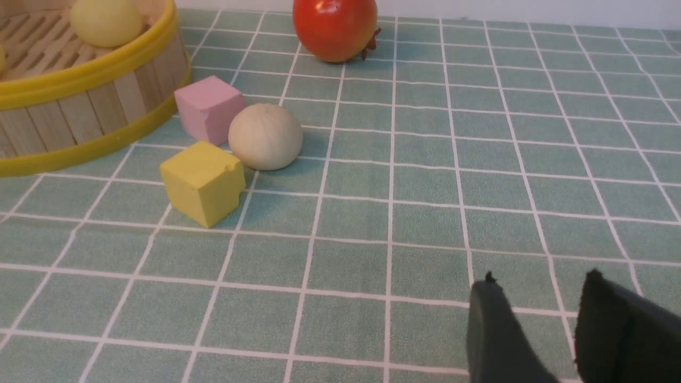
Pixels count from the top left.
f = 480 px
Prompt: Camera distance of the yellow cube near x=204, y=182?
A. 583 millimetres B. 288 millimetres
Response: B. 288 millimetres

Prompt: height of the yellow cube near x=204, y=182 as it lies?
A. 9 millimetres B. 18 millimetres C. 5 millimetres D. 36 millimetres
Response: D. 36 millimetres

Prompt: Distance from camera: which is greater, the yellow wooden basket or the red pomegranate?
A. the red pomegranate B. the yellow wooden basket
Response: A. the red pomegranate

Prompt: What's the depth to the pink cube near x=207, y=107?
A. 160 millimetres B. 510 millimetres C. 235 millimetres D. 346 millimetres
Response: D. 346 millimetres

